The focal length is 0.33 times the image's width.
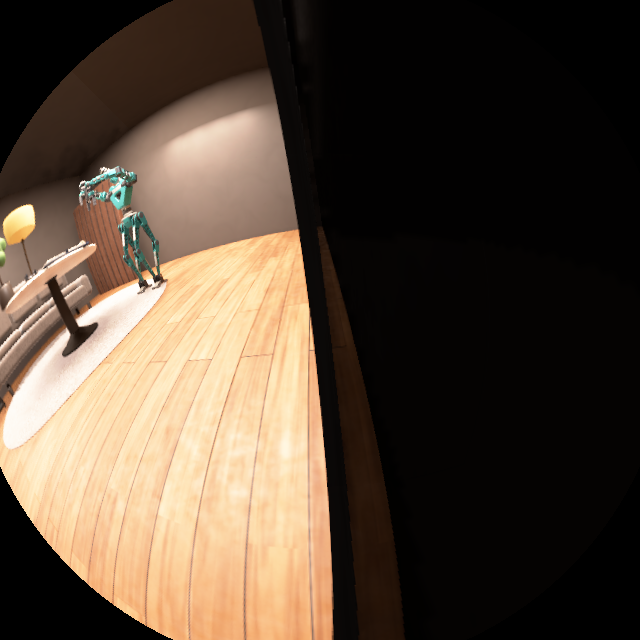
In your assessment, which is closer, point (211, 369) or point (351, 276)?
point (351, 276)

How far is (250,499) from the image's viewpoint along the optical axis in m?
0.329

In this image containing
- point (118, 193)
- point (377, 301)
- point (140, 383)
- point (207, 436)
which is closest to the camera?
point (377, 301)

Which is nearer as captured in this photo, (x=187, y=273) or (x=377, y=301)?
(x=377, y=301)

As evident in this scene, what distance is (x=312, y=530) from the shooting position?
0.881 feet

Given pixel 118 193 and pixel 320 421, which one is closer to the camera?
pixel 320 421

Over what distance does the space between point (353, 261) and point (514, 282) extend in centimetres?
46.7

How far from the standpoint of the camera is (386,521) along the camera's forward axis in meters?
0.265

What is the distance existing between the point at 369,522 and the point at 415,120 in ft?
1.843

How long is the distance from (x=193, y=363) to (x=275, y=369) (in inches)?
14.54

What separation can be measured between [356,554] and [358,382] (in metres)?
0.455

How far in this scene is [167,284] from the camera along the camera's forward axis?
1.824 meters

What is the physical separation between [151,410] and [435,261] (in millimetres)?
871

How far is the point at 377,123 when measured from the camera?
148 millimetres

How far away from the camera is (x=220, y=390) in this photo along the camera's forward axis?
2.013ft

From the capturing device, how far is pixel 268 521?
286 millimetres

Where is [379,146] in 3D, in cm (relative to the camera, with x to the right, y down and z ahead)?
(6.3, -18.5, 16.7)

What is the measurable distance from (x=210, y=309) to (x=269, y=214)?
238.6 cm

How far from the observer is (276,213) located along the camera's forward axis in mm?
2923

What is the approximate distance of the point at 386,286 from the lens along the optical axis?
260mm

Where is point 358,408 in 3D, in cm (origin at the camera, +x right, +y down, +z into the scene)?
(10.0, 23.1, 51.5)

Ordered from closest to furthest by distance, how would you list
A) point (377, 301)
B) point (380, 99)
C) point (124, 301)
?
point (380, 99) < point (377, 301) < point (124, 301)

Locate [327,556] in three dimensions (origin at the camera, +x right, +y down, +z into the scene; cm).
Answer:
(1.4, 44.1, 21.6)
